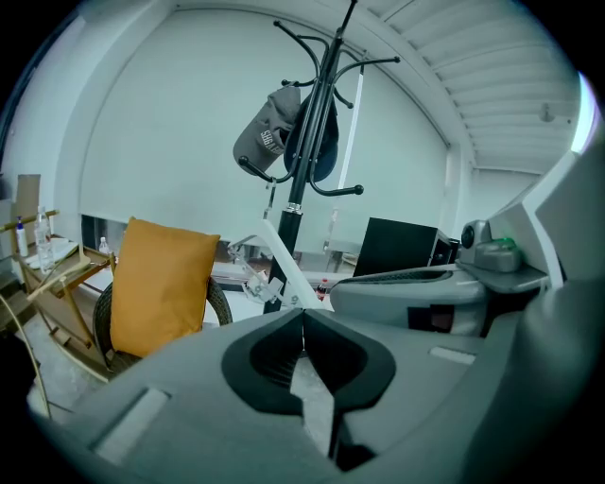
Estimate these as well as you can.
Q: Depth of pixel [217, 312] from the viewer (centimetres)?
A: 46.2 cm
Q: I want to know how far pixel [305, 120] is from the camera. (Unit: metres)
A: 0.285 m
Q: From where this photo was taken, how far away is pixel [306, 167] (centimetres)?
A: 31.1 cm
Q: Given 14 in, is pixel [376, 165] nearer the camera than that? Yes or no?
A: No
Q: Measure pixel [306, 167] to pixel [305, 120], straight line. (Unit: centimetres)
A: 12.4 cm
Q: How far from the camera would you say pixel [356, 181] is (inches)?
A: 35.0 in
